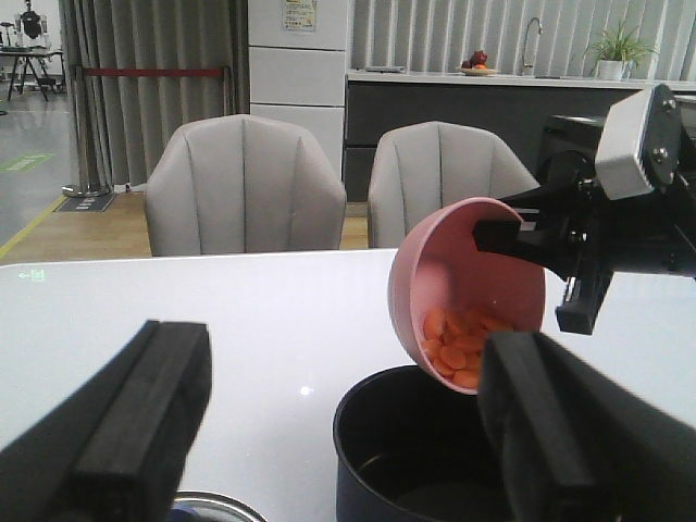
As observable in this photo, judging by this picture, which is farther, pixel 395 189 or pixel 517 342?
pixel 395 189

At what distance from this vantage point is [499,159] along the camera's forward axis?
1413 mm

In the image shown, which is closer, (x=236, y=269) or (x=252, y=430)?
(x=252, y=430)

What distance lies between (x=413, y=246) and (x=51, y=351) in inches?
19.26

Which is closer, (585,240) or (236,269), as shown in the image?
(585,240)

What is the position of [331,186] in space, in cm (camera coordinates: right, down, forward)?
(-4.3, -12.3, 130.1)

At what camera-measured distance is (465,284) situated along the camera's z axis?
1.364ft

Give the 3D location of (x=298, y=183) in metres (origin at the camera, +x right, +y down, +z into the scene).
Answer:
(-0.127, -0.134, 1.339)

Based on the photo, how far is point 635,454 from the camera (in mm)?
64

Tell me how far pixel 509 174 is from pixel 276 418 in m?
1.050

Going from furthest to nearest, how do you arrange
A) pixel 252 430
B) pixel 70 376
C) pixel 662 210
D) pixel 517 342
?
pixel 70 376, pixel 252 430, pixel 662 210, pixel 517 342

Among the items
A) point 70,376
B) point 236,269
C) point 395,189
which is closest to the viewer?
point 70,376

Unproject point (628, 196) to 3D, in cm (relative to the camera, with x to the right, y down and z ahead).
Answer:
(15.4, -2.2, 29.7)

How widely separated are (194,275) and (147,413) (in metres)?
0.793

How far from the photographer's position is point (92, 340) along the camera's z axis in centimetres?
64.8

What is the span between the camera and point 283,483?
44.9 centimetres

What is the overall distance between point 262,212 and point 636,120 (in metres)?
1.147

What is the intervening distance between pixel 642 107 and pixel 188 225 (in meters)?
1.133

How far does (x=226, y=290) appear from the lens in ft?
2.600

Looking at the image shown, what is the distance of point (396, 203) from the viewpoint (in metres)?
1.351

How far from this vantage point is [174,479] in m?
0.081

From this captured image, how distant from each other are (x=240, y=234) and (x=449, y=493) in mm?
1023

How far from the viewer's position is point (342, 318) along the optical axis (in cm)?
72.8
